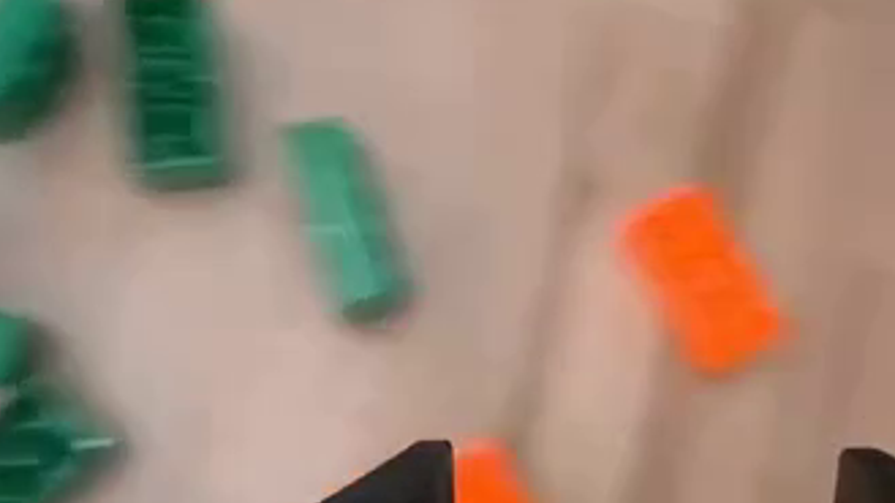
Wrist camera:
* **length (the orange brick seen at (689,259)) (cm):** 7
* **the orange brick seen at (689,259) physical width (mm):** 36
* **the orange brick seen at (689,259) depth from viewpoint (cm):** 32
